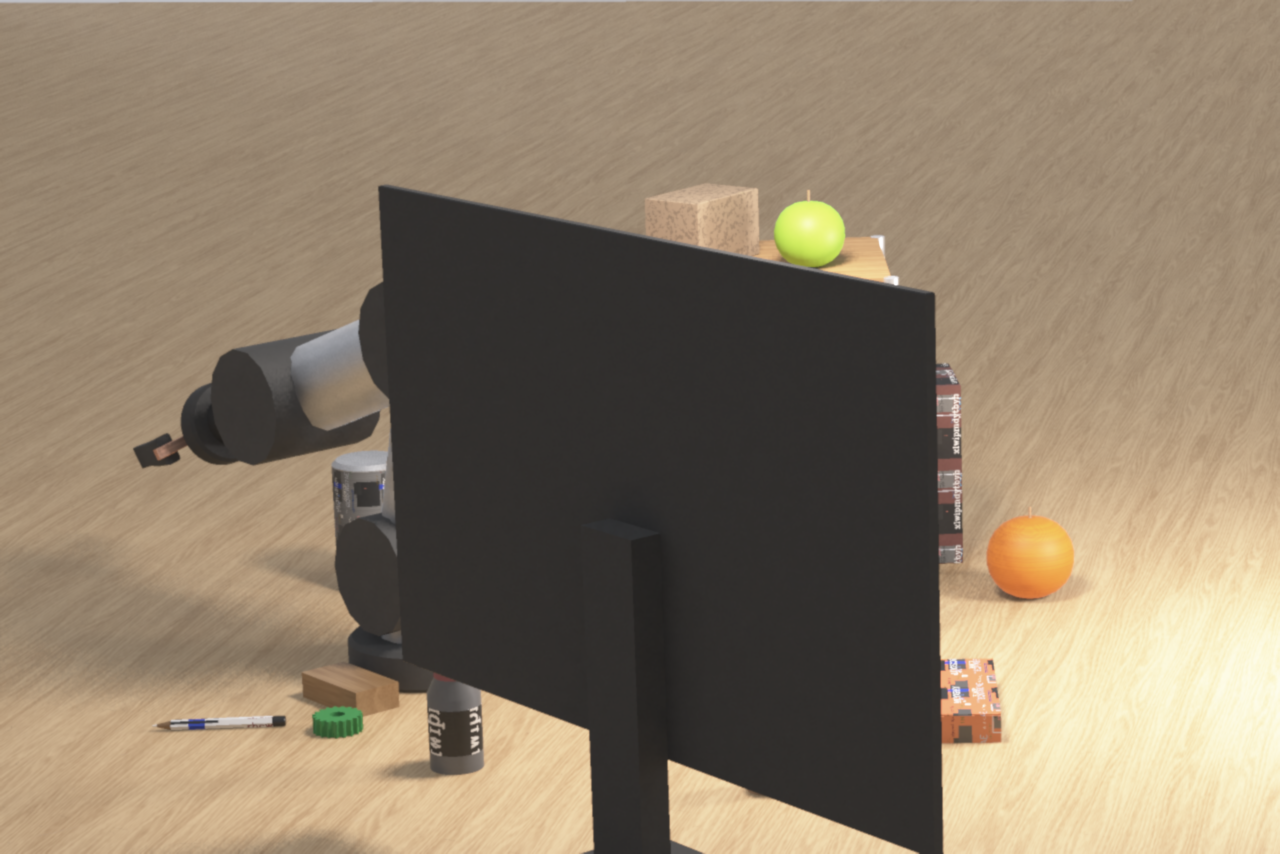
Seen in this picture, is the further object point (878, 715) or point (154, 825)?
point (154, 825)

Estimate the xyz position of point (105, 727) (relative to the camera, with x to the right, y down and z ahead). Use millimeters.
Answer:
(-438, 246, 2959)

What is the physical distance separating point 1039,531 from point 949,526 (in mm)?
155

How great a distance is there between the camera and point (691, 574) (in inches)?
94.76

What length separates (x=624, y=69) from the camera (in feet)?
21.803

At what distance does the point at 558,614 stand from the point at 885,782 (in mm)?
342

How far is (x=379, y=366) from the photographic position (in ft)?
9.705

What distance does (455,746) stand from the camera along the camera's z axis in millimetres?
2807

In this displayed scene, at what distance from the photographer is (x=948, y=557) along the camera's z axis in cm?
334.7

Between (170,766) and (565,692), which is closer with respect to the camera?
(565,692)

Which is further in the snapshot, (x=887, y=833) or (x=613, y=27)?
(x=613, y=27)

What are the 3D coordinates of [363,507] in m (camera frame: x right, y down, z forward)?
(-0.252, 0.073, 3.289)

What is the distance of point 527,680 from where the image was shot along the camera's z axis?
8.468ft

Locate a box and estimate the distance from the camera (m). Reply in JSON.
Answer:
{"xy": [707, 217], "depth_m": 3.073}

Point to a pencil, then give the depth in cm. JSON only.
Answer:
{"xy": [223, 723], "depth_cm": 294.1}

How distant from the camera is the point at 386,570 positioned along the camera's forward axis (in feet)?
9.852

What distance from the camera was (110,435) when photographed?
396.2cm

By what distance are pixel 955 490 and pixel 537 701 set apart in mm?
851

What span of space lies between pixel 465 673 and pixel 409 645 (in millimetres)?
71
